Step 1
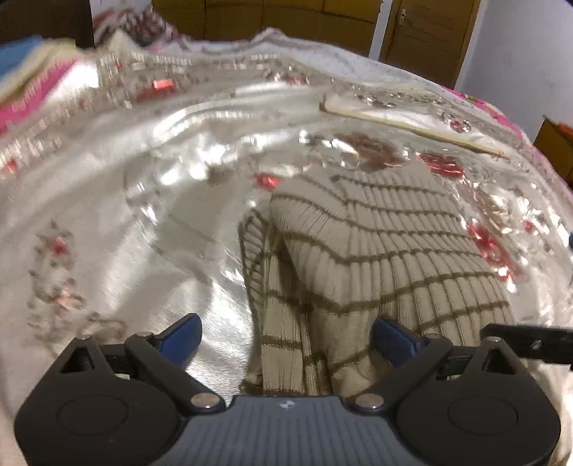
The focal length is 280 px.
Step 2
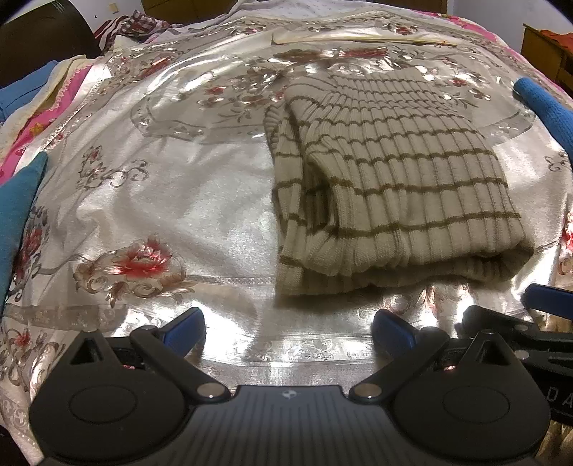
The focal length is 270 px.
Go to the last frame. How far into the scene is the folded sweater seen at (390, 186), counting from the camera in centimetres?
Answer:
15.0 cm
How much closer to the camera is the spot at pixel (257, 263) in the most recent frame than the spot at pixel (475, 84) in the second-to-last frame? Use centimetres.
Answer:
188.0 cm
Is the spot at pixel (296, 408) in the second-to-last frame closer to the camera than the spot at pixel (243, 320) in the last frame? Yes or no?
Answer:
yes
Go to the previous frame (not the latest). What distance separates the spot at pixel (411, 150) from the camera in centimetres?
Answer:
39.5 cm
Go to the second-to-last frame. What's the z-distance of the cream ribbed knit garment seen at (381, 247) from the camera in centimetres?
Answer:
16.7 cm
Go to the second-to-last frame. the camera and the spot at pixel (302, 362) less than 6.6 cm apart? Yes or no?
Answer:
no
